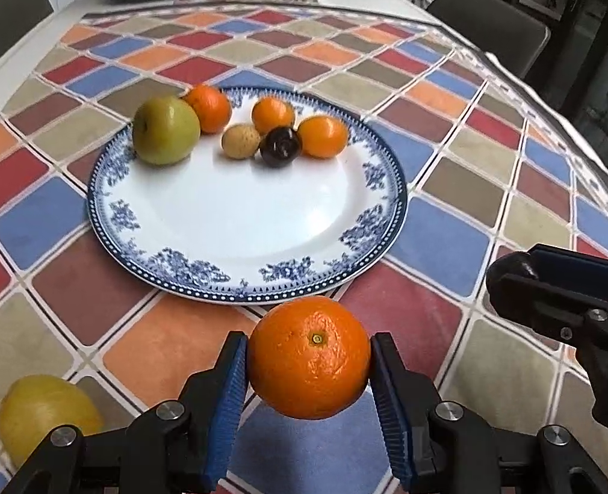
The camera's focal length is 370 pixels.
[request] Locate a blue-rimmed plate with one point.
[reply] x=247, y=288
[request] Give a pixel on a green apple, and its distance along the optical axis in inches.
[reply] x=166, y=130, 9 inches
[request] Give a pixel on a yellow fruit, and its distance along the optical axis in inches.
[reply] x=42, y=413, 4 inches
